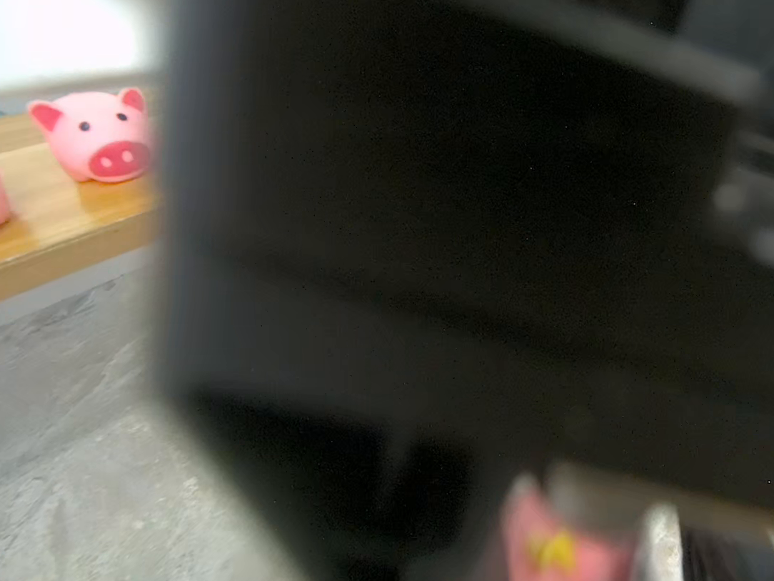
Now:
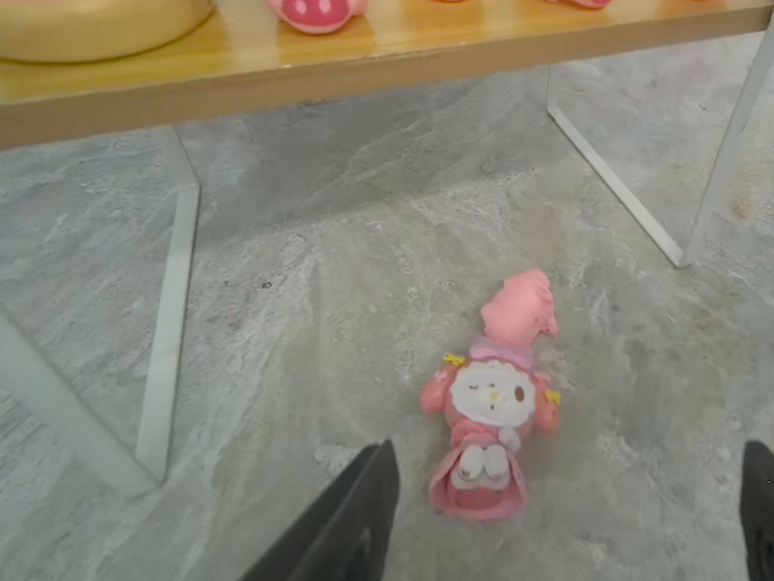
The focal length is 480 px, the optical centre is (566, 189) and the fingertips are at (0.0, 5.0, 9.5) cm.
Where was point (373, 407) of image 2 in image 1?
out of view
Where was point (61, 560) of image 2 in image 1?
out of view
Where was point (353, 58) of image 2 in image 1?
out of view
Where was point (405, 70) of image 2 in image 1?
[58, 260]
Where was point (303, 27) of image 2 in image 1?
out of view
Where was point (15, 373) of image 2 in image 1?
out of view
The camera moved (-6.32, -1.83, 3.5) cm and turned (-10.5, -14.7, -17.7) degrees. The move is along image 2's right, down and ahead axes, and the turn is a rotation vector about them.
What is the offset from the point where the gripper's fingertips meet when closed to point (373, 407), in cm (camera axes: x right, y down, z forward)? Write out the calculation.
In image 1: out of view, so can't triangulate
Depth by eye ≈ 22.9 cm
Right of the camera ≈ -9.2 cm
Down from the camera ≈ 9.7 cm
From the fingertips = (right, down, depth) - fingertips = (-9.2, 9.7, 22.9) - (0.0, 5.0, 9.5) = (-9.2, 4.7, 13.4) cm
Between the fingers? no
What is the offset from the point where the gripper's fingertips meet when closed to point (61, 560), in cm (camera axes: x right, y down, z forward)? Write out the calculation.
In image 1: out of view, so can't triangulate
Depth by eye ≈ 17.8 cm
Right of the camera ≈ -18.9 cm
Down from the camera ≈ 12.9 cm
From the fingertips = (right, down, depth) - fingertips = (-18.9, 12.9, 17.8) - (0.0, 5.0, 9.5) = (-18.9, 7.9, 8.3) cm
Between the fingers? no
